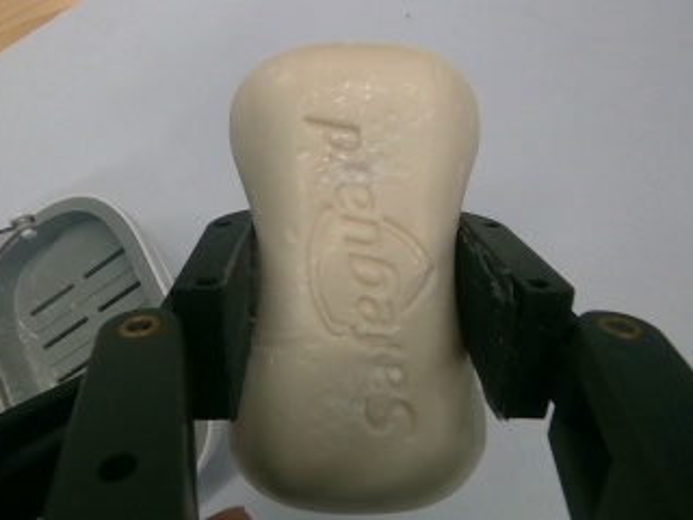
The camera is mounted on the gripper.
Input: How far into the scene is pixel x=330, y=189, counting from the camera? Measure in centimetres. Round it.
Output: Pixel x=330, y=189 sits about 8 centimetres away.
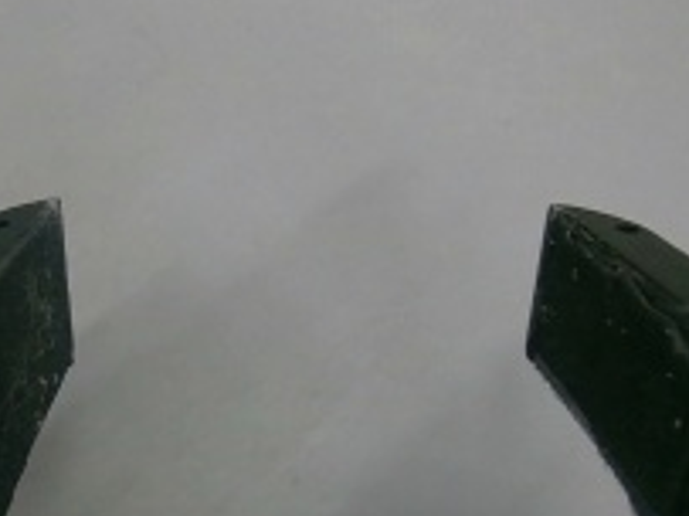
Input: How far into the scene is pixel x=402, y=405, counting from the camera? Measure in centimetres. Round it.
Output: Pixel x=402, y=405 sits about 13 centimetres away.
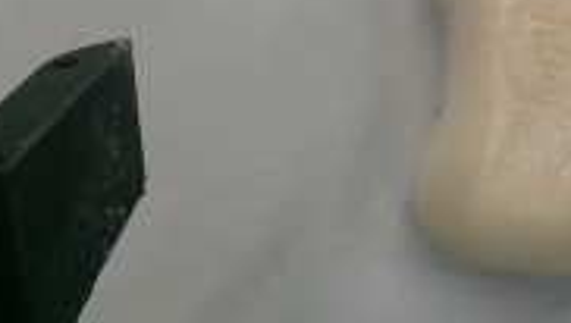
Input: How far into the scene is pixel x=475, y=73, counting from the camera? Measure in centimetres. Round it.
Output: Pixel x=475, y=73 sits about 15 centimetres away.
